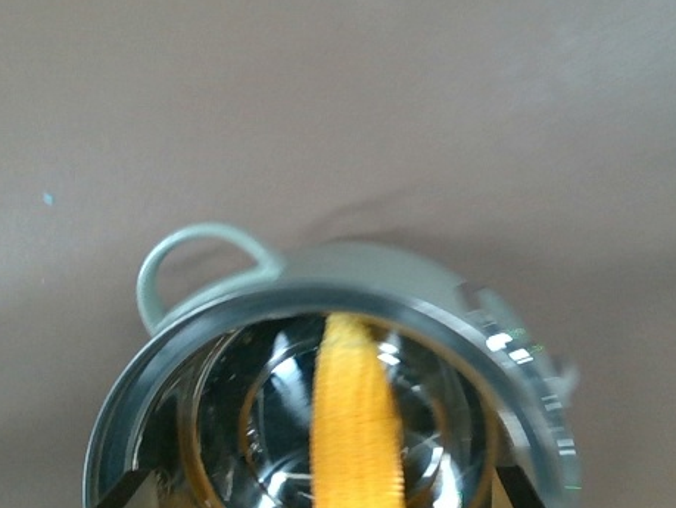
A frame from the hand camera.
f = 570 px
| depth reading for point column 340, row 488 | 29.3 centimetres |
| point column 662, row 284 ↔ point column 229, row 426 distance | 29.2 centimetres |
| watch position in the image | watch not found |
